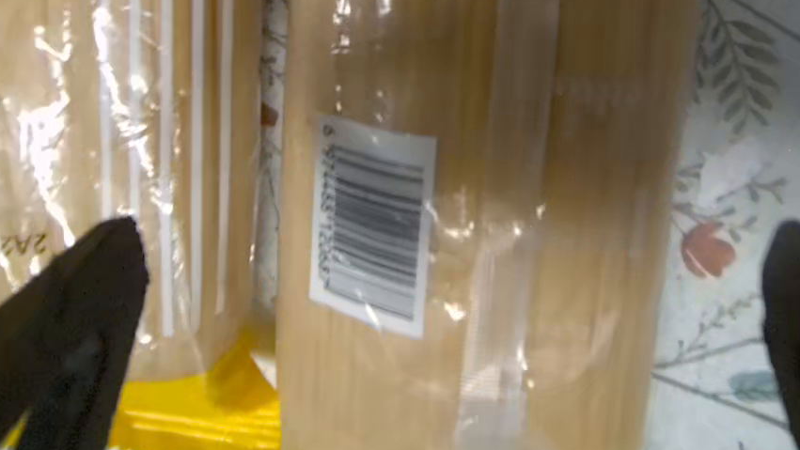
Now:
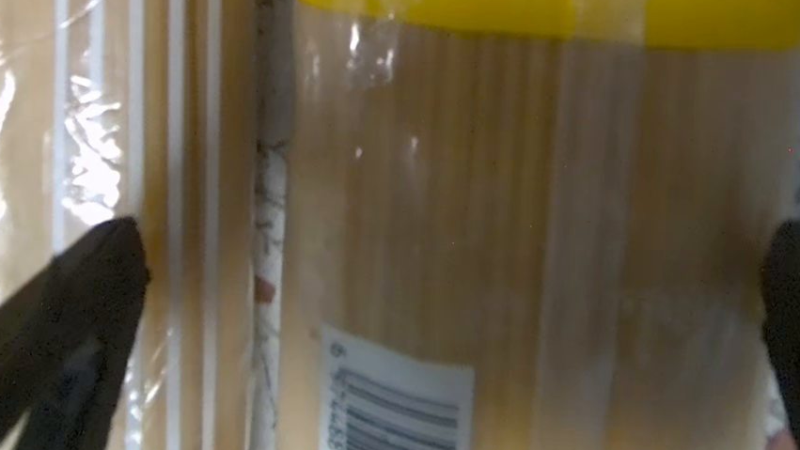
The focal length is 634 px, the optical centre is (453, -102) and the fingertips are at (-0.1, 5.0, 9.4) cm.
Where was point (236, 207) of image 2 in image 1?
[246, 31]
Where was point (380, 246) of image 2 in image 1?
[363, 39]
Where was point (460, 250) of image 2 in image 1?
[427, 42]
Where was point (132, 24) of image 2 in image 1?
out of view
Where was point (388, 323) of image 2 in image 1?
[370, 103]
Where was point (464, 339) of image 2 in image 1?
[430, 114]
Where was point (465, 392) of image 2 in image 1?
[430, 156]
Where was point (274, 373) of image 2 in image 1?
[276, 179]
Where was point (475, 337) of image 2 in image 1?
[438, 113]
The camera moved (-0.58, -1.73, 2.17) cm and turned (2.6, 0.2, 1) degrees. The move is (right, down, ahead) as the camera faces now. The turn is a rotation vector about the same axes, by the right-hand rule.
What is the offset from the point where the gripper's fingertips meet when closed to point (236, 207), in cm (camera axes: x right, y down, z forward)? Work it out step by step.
In image 1: (246, 31)
Lens distortion: small
Without the rotation = (246, 31) rotated by (-2.6, -0.2, -1) degrees = (244, 65)
Parallax in y = 65 − 207 = -142 px
Pixels from centre = 65 − (-102) = 167 px
Depth = (focal length × move down − pixels from centre × move ahead) ÷ parallax = (634 × (-1.73) − 167 × 2.17) ÷ (-142) = (-1096.82 − 362.39) ÷ (-142) = -1459.21 ÷ (-142) = 10.3 cm
Right of the camera ≈ -3.5 cm
Down from the camera ≈ 4.7 cm
Offset = (right, down, depth) − fingertips = (-3.5, 4.7, 10.3) − (-0.1, 5.0, 9.4) = (-3.4, -0.3, 0.9) cm
Would closing now pinch that exact spot? maybe
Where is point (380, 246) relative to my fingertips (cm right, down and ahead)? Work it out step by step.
In image 1: (363, 39)
Lens distortion: small
Without the rotation = (363, 39) rotated by (-2.6, -0.2, -1) degrees = (362, 71)
Parallax in y = 71 − 246 = -175 px
Pixels from centre = 71 − (-102) = 173 px
Depth = (focal length × move down − pixels from centre × move ahead) ÷ parallax = (634 × (-1.73) − 173 × 2.17) ÷ (-175) = (-1096.82 − 375.41) ÷ (-175) = -1472.23 ÷ (-175) = 8.4 cm
Right of the camera ≈ -1.0 cm
Down from the camera ≈ 4.4 cm
Offset = (right, down, depth) − fingertips = (-1.0, 4.4, 8.4) − (-0.1, 5.0, 9.4) = (-0.9, -0.6, -1.0) cm
Would closing now pinch that exact spot? maybe
